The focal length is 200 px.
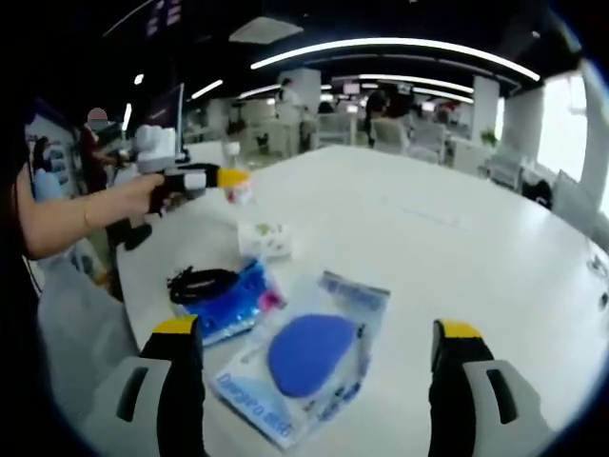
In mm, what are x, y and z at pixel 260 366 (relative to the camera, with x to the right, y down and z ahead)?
(-58, 143, 175)

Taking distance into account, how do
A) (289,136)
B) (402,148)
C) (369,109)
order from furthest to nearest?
(289,136)
(369,109)
(402,148)

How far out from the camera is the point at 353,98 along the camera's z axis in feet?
9.606

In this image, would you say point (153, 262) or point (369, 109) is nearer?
point (153, 262)

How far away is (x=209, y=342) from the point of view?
0.645 ft

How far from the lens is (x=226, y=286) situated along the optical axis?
0.783 feet

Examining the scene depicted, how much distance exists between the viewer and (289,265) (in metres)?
0.319

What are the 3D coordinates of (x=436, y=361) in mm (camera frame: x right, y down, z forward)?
(58, 62, 68)

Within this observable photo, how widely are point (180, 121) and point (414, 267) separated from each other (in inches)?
28.28

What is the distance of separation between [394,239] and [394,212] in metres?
0.107

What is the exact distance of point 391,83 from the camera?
2350mm

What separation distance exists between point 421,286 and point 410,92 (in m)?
3.341

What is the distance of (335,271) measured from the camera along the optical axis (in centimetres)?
30.4

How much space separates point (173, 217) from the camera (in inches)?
18.77

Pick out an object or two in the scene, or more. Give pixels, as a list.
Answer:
- clear printed bag (309, 357)

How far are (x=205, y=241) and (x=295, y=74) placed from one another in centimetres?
534.7

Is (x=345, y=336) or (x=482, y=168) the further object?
(x=482, y=168)

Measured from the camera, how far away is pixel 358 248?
0.346 meters
